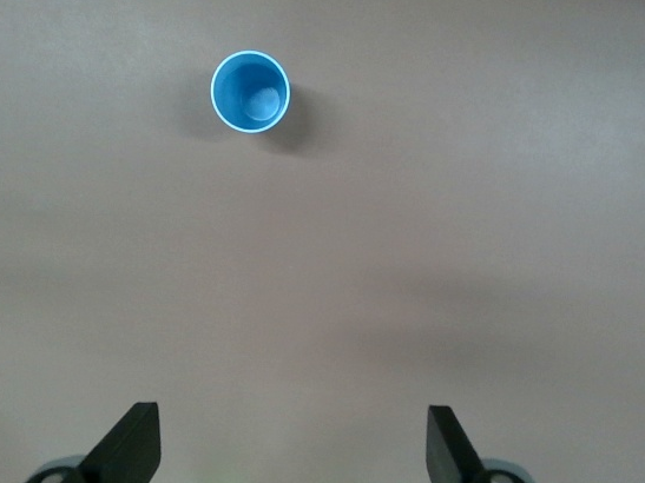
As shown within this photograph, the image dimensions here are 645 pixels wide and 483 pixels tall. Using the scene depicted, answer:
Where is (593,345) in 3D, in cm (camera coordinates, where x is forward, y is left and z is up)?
(65.1, -39.5, -15.2)

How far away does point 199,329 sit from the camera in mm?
623

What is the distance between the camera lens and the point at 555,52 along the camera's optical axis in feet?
1.85

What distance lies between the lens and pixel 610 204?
0.61m

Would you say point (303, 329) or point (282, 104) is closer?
point (282, 104)

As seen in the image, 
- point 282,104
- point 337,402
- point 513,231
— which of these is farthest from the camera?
point 337,402

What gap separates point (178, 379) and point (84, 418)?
0.491ft

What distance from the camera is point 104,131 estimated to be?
0.56 m

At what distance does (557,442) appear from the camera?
68.3 centimetres

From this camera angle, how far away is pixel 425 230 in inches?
23.85

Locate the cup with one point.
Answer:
[250, 92]

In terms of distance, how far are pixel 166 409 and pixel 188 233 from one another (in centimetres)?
25.9

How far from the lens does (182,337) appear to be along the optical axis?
2.047ft

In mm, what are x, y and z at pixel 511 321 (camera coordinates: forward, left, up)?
(638, -267, -113)

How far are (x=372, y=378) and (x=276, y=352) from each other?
0.465ft

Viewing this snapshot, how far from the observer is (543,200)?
603mm

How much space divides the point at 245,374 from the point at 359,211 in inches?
10.92

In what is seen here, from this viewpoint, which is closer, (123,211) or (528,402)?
(123,211)
